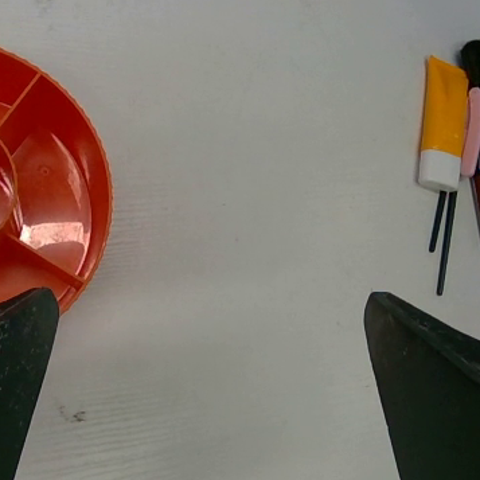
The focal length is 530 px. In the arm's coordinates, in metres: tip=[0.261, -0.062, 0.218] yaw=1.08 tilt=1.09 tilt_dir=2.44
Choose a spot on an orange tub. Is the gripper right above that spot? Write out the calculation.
Orange tub: at (94, 179)
Spot straight below the gripper: (105, 314)
Gap right in the picture ~ -0.019 m
Gap up in the picture ~ 0.068 m
Picture right, in the arm's axes = (cos(yaw), sin(yaw)) = (cos(1.08), sin(1.08)) = (0.471, 0.882)
Picture up, in the arm's axes = (-sin(yaw), cos(yaw)) = (-0.882, 0.471)
Move = gap right * picture right + gap up * picture up = -0.019 * (0.471, 0.882) + 0.068 * (-0.882, 0.471) = (-0.069, 0.015) m
Target = tip + move = (0.261, -0.062) + (-0.069, 0.015) = (0.192, -0.047) m
Length of the move = sqrt((-0.069)**2 + 0.015**2) = 0.071 m
Lined up (within 0.02 m)? 0.071 >= 0.02, so no
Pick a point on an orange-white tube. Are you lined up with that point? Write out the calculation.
Orange-white tube: at (444, 124)
Spot straight below the gripper: (105, 314)
Gap right in the picture ~ 0.264 m
Gap up in the picture ~ 0.157 m
Picture right, in the arm's axes = (cos(yaw), sin(yaw)) = (cos(1.08), sin(1.08)) = (0.471, 0.882)
Picture up, in the arm's axes = (-sin(yaw), cos(yaw)) = (-0.882, 0.471)
Move = gap right * picture right + gap up * picture up = 0.264 * (0.471, 0.882) + 0.157 * (-0.882, 0.471) = (-0.014, 0.307) m
Target = tip + move = (0.261, -0.062) + (-0.014, 0.307) = (0.247, 0.245) m
Length of the move = sqrt((-0.014)**2 + 0.307**2) = 0.307 m
Lined up (within 0.02 m)? 0.307 >= 0.02, so no
